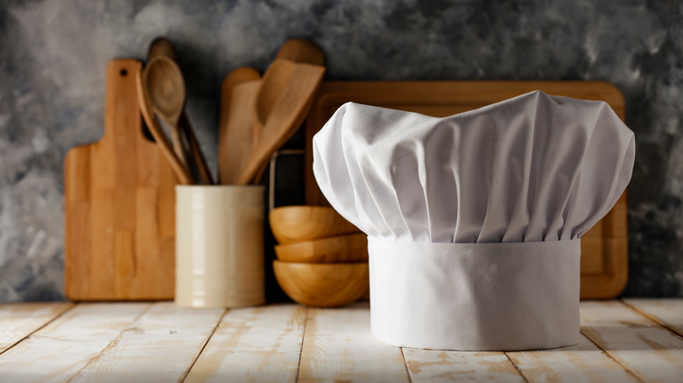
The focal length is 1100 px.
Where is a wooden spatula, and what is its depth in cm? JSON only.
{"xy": [279, 111], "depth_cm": 132.3}
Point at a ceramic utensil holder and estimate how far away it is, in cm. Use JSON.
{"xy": [220, 246], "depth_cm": 131.4}
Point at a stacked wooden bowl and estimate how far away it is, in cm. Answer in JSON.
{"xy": [319, 256], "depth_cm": 127.3}
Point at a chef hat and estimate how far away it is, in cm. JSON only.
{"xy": [476, 214], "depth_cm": 103.3}
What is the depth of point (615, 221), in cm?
138.2
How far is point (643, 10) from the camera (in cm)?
140.3
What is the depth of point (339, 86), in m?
1.373
